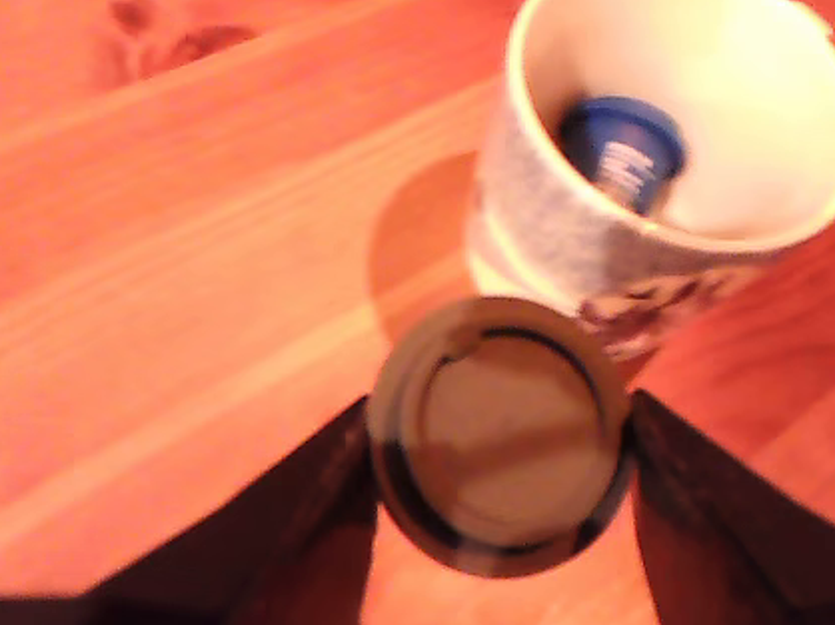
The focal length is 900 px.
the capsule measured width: 3.3 cm
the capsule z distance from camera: 11.6 cm
